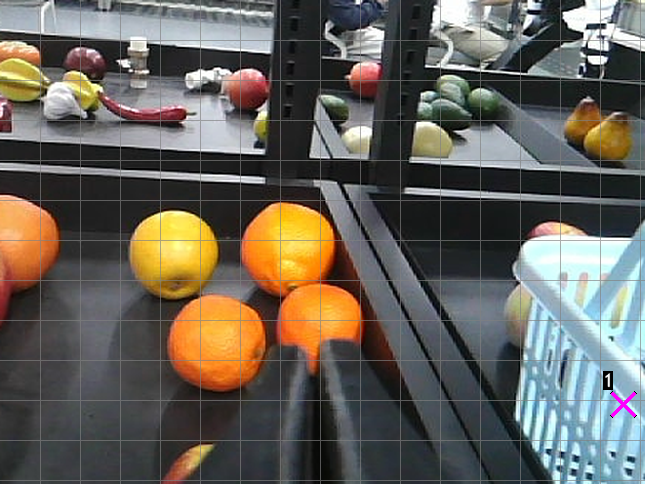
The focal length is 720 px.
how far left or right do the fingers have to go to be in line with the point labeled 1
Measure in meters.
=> 0.178 m right
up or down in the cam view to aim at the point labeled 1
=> down
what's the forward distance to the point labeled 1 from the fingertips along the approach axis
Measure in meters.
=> 0.234 m
